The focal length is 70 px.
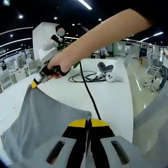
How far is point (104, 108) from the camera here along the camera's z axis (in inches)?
11.65

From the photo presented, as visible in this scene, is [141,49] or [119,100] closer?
[119,100]

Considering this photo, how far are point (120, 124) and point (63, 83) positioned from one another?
1.488 feet

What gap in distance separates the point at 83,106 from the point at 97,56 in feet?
10.044

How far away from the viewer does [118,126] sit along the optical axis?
207mm

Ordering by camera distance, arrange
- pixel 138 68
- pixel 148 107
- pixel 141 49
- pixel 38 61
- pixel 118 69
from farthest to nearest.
pixel 141 49 → pixel 138 68 → pixel 38 61 → pixel 118 69 → pixel 148 107

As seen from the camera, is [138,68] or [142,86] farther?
[138,68]

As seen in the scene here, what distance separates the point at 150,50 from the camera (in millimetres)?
3891

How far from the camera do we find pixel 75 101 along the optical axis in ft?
1.155

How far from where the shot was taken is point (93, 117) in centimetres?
26.1

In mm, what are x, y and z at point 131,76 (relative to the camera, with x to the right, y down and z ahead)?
(2028, -353, 2745)

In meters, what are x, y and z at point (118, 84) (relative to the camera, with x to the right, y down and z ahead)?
(0.235, 0.003, 0.476)

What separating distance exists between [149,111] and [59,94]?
0.453m

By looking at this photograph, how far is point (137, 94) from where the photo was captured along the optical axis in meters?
1.644

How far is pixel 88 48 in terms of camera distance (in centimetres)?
16.6

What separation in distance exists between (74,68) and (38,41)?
315.4 centimetres

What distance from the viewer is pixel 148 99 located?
4.434 ft
